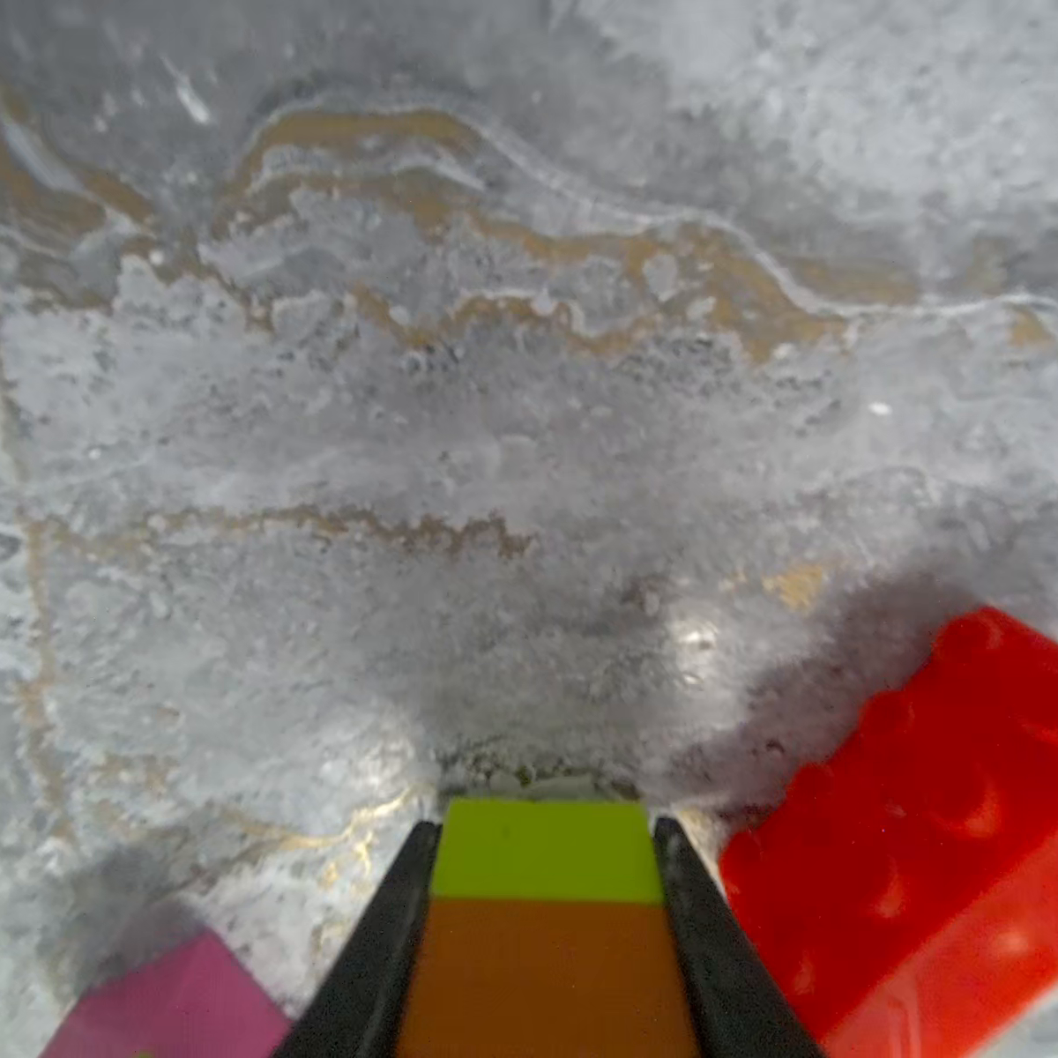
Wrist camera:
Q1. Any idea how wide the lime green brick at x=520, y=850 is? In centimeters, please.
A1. 1.3 centimeters

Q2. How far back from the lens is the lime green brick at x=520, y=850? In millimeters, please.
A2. 83 millimeters

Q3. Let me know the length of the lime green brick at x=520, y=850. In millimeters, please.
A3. 30 millimeters

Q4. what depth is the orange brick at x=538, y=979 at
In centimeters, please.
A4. 6.8 centimeters

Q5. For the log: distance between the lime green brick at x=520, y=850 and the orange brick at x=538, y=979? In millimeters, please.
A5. 16 millimeters

